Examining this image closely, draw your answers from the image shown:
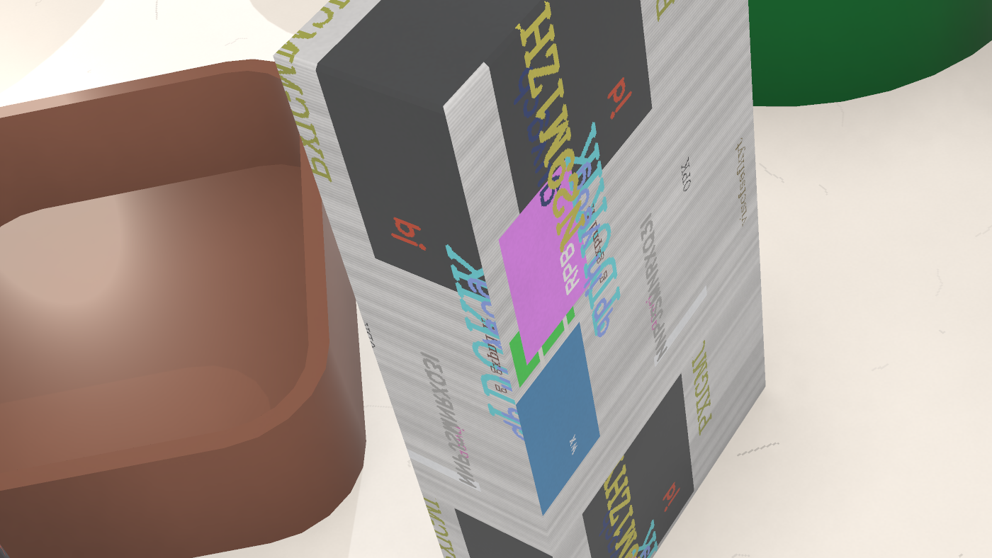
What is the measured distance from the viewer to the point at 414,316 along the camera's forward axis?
274 millimetres

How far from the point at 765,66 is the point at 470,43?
23.3cm

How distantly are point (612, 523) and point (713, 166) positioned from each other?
0.081 metres

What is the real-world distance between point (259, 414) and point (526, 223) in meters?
0.173

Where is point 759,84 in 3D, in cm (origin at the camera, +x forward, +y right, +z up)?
(45.6, 7.8, 5.7)

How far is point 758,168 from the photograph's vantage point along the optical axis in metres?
0.446

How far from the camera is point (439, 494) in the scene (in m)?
0.325

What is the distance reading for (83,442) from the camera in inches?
16.25

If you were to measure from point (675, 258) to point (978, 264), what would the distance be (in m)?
0.131

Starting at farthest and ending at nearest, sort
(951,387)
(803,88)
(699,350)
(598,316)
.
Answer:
(803,88)
(951,387)
(699,350)
(598,316)

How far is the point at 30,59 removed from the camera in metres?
0.536

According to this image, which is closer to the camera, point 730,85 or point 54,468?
point 730,85

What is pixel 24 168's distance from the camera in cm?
46.5

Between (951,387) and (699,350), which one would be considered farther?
(951,387)

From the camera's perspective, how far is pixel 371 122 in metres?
0.238

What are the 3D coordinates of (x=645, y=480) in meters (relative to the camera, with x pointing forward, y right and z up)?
(0.343, 0.033, -0.045)

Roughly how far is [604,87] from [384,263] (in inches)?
1.90

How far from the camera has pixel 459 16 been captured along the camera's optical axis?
0.782ft

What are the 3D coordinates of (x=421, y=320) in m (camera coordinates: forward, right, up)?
(0.274, -0.013, -0.007)

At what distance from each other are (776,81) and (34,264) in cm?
22.7

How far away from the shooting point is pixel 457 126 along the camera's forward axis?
0.750ft

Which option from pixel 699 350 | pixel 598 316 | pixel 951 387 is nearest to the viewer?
pixel 598 316

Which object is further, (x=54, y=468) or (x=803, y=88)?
(x=803, y=88)
